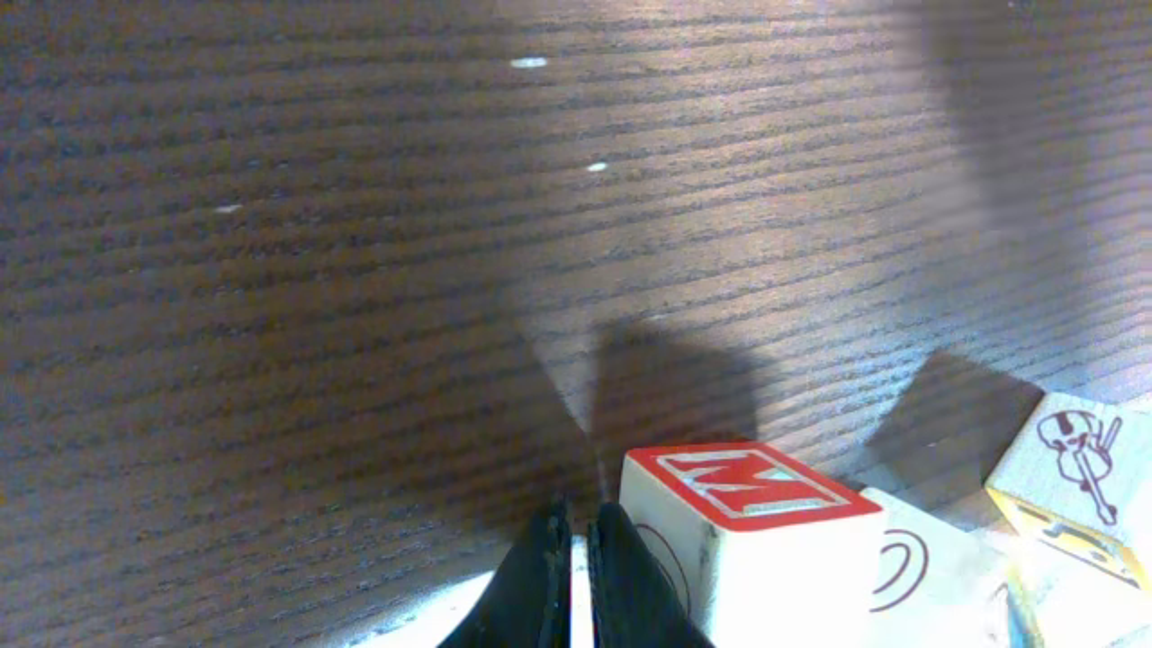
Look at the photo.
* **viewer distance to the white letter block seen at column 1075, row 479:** 133 mm
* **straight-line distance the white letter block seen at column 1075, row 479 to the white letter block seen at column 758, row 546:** 108 mm
